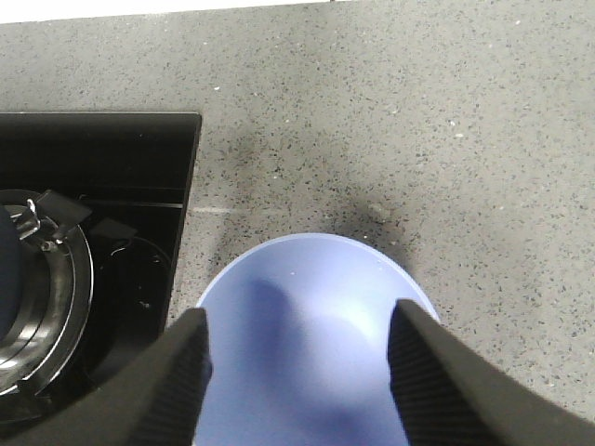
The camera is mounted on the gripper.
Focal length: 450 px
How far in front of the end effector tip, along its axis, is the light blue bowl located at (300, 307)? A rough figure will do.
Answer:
17 cm
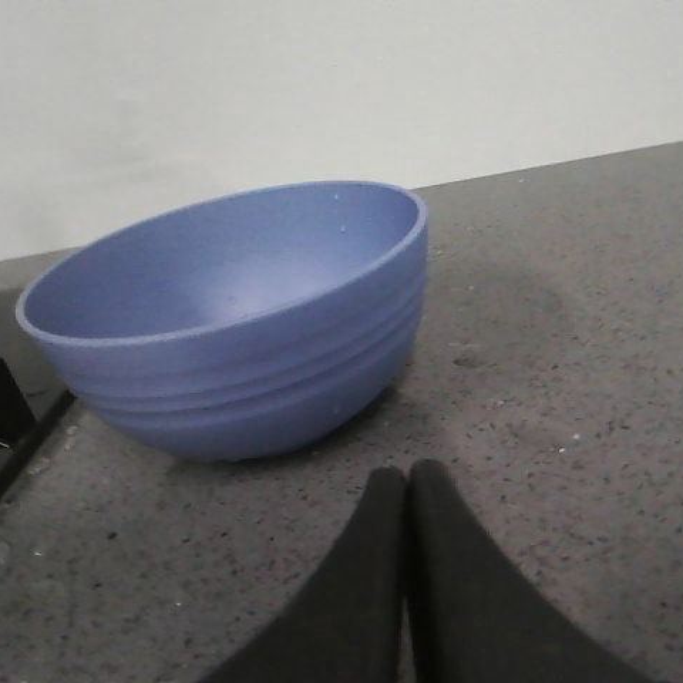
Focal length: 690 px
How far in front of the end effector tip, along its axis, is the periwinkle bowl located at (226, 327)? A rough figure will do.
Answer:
8 cm
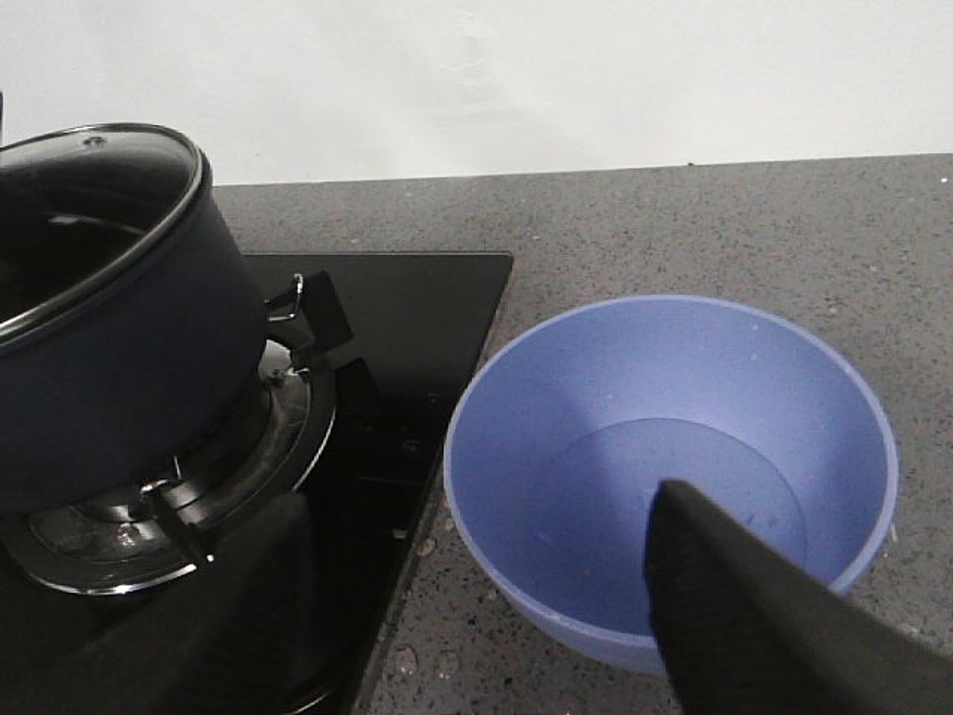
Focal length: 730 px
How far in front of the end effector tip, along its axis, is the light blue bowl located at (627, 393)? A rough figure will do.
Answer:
19 cm
